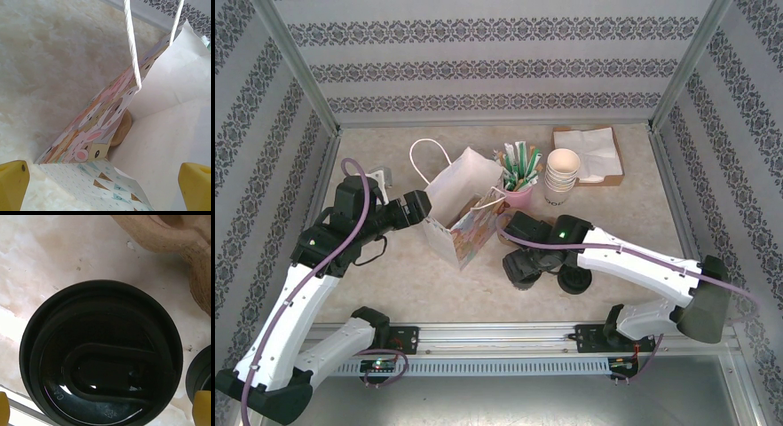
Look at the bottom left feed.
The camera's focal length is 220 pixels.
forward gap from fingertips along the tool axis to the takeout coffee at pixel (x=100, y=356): 0.8 inches
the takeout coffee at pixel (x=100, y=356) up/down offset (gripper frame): Up by 0.4 inches
